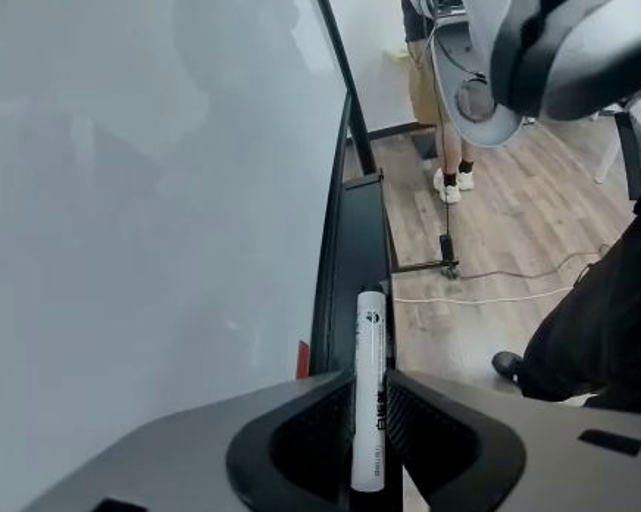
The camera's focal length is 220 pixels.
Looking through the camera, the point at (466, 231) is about 0.905 m away.
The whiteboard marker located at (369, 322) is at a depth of 0.112 m.
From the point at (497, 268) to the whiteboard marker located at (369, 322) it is 0.971 m.
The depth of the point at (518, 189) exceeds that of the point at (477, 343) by 0.177 m.
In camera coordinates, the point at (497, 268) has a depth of 0.759 m.
